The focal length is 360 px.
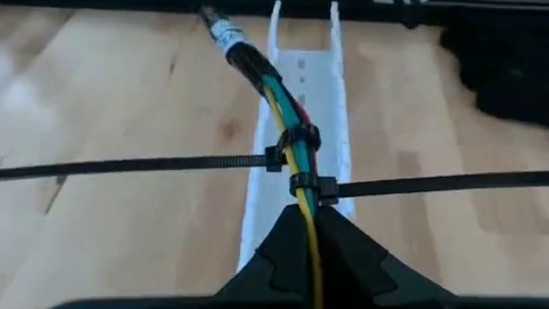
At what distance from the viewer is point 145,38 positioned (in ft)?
1.138

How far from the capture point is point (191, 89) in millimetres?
297

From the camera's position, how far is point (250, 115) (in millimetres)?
275

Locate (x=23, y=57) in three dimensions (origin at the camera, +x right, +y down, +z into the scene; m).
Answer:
(-0.230, -0.089, 0.334)

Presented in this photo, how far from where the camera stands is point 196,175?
24.1 centimetres

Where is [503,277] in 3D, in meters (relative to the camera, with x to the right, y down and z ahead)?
(0.125, 0.067, 0.189)

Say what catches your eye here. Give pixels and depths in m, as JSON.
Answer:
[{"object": "white slotted strip", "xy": [310, 73], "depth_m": 0.302}]

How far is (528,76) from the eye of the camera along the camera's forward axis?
0.263m

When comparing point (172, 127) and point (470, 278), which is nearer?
point (470, 278)

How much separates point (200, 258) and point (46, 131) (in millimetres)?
165

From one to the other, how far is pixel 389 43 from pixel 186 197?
0.227 metres

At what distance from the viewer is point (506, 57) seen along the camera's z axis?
27.5 centimetres

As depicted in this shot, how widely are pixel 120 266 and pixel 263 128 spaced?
0.430 feet

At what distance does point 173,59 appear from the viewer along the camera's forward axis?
1.061ft

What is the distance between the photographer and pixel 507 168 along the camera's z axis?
235 mm

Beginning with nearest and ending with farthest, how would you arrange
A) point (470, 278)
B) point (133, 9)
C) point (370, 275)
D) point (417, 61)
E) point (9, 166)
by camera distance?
point (370, 275) < point (470, 278) < point (9, 166) < point (417, 61) < point (133, 9)

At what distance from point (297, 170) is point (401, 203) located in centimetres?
13.6

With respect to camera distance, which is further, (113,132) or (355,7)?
(355,7)
